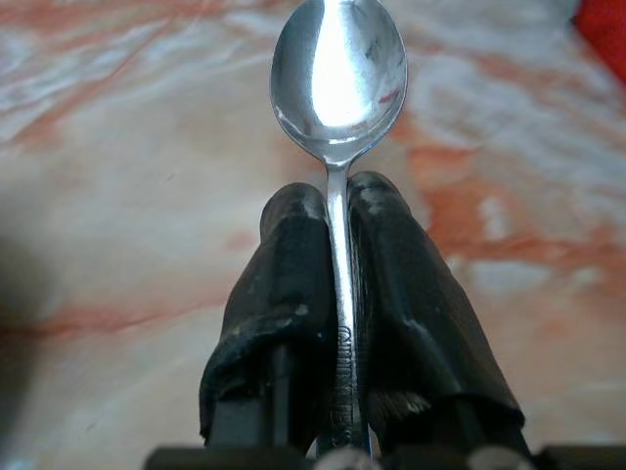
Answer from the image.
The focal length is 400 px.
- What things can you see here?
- I can see a metal spoon, two black gripper fingers, a marbled surface and a bit of something red in the corner.
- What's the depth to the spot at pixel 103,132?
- About 216 millimetres.
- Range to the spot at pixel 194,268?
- About 166 millimetres.
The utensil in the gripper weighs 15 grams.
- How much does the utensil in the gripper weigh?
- It weighs 15 grams.
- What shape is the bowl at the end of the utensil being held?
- It is a rounded oval.
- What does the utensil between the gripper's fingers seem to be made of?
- Shiny metal
